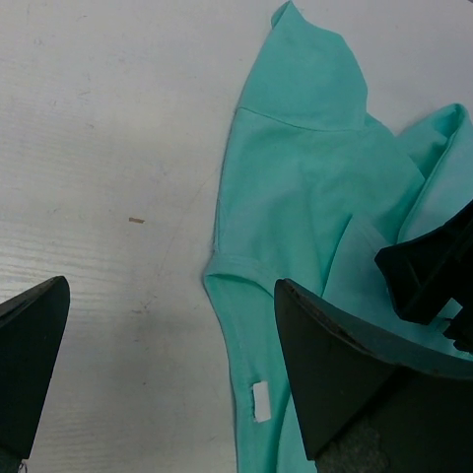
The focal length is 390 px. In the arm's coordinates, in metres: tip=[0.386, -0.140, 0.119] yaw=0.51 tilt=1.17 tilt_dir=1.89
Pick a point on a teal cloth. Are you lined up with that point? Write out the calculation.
Teal cloth: pixel (321, 189)
Where the gripper would land if lowered straight down: (111, 304)
Gap right in the image ≈ 0.172 m
Gap up in the image ≈ 0.102 m
Image right, in the arm's axes = (cos(yaw), sin(yaw)) = (cos(0.51), sin(0.51)) = (0.873, 0.488)
Image up, in the arm's axes = (-sin(yaw), cos(yaw)) = (-0.488, 0.873)
Move = gap right * image right + gap up * image up = 0.172 * (0.873, 0.488) + 0.102 * (-0.488, 0.873) = (0.100, 0.173) m
Target = tip + move = (0.386, -0.140) + (0.100, 0.173) = (0.486, 0.033) m
Distance to move = sqrt(0.100^2 + 0.173^2) = 0.200 m
Lined up (within 0.02 m)? 0.200 >= 0.02, so no
